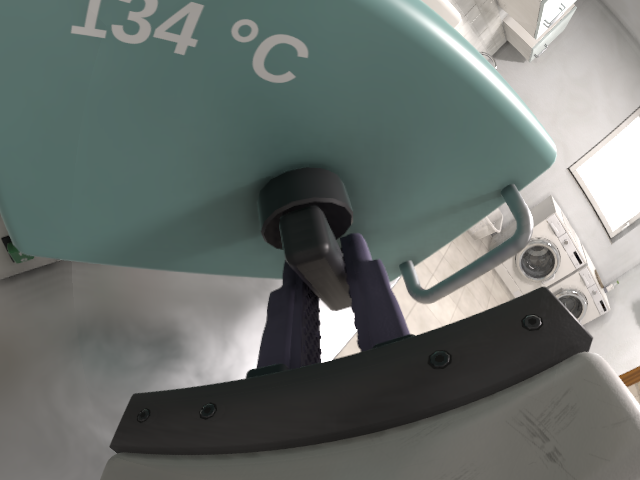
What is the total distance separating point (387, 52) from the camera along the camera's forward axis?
78 mm

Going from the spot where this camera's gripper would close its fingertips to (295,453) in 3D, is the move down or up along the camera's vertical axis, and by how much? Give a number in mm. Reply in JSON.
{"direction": "down", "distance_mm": 27}

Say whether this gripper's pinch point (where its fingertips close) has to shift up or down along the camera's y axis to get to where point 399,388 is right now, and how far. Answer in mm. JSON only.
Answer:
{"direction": "down", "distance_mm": 17}

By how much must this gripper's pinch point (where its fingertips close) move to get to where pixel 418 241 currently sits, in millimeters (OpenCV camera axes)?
(58, -9, 40)

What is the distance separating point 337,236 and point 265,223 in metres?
0.03

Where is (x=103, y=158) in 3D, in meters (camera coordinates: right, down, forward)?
(-0.072, -0.027, 0.085)

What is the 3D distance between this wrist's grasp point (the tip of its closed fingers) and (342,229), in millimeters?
31

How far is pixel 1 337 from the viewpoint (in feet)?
0.45

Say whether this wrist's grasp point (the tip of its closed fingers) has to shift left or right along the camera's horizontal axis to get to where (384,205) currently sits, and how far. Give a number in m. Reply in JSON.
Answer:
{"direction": "right", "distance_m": 0.027}

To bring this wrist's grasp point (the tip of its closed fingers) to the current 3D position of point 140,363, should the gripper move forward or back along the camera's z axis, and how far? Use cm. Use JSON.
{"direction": "forward", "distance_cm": 4.1}

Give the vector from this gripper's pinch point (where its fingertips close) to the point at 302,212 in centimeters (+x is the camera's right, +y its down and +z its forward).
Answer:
(-1.0, -1.9, -4.7)

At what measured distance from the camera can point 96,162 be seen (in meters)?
0.09

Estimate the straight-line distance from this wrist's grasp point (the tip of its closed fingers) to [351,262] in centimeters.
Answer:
3.0

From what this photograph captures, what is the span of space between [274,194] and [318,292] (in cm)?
4.4

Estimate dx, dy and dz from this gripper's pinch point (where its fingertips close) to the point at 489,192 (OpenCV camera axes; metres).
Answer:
(0.090, -0.036, 0.006)

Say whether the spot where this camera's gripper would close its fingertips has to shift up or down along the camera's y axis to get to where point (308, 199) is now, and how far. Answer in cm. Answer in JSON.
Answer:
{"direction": "up", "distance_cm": 2.3}

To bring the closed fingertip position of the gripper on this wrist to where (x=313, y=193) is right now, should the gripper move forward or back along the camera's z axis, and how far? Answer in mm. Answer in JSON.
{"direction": "back", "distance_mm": 47}

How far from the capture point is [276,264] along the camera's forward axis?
17.7 centimetres

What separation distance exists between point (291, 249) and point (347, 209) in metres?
0.03

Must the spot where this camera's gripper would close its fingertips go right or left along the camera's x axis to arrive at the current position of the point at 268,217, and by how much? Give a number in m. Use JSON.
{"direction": "left", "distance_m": 0.022}
